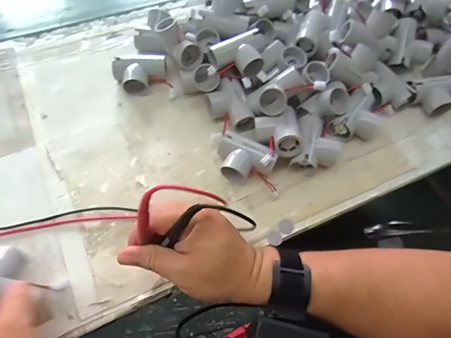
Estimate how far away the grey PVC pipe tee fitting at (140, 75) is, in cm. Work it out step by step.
Edges: (112, 73), (166, 73)
Real size ≈ 7.6 cm
Apparent size = 166 − 112 = 54 px
Focal length ≈ 330 px
Depth = focal length × real size ÷ apparent size = 330 × 7.6 ÷ 54 = 46.4 cm
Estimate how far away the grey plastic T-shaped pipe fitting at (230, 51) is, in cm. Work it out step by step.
Edges: (209, 61), (261, 34)
Real size ≈ 7.8 cm
Apparent size = √((261 − 209)² + (61 − 34)²) = 59 px
Depth = focal length × real size ÷ apparent size = 330 × 7.8 ÷ 59 = 43.6 cm
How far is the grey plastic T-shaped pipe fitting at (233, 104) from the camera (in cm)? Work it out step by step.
Edges: (236, 79), (236, 129)
Real size ≈ 7.0 cm
Apparent size = 129 − 79 = 50 px
Depth = focal length × real size ÷ apparent size = 330 × 7.0 ÷ 50 = 46.2 cm
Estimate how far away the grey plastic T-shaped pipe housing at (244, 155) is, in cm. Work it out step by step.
Edges: (218, 147), (271, 171)
Real size ≈ 7.4 cm
Apparent size = √((271 − 218)² + (171 − 147)²) = 58 px
Depth = focal length × real size ÷ apparent size = 330 × 7.4 ÷ 58 = 42.1 cm
